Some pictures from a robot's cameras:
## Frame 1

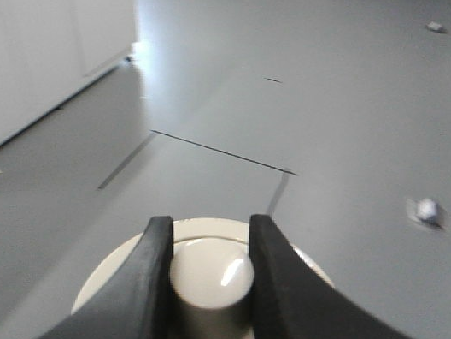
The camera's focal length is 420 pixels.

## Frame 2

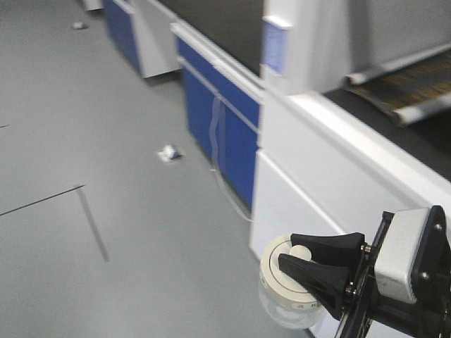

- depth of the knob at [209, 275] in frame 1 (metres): 0.11
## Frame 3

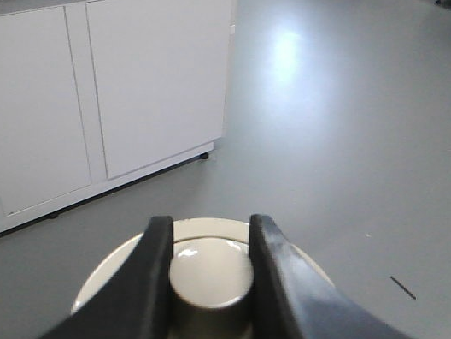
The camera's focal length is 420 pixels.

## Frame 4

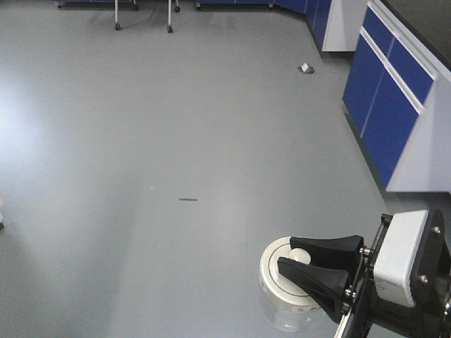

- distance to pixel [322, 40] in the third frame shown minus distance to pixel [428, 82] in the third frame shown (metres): 0.42
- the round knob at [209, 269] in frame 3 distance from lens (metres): 0.11
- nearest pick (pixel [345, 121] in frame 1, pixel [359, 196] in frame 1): pixel [359, 196] in frame 1
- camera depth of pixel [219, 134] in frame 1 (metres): 1.89
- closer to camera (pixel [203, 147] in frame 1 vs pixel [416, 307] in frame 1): pixel [416, 307] in frame 1
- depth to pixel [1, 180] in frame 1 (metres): 1.57
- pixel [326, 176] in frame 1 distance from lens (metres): 1.71
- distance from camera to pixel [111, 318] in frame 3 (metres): 0.07
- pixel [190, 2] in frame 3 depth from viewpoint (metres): 1.28
